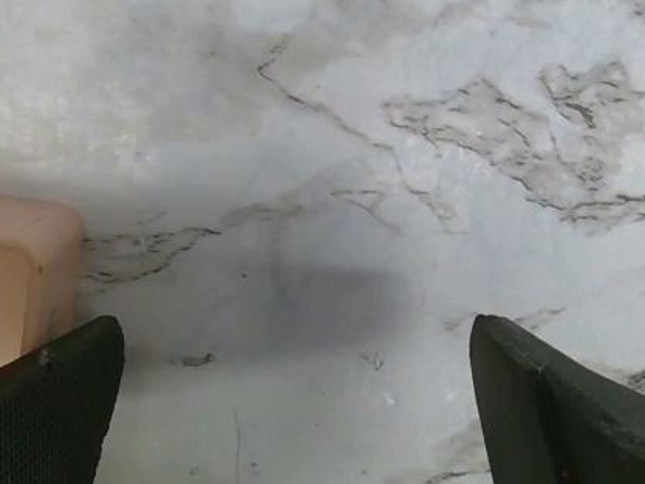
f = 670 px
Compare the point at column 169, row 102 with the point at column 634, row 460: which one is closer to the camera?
the point at column 634, row 460
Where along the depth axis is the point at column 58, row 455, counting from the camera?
approximately 113 mm
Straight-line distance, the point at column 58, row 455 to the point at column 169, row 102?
approximately 83 mm
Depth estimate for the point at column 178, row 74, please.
approximately 157 mm
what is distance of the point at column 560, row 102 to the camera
approximately 173 mm
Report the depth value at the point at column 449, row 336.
approximately 180 mm
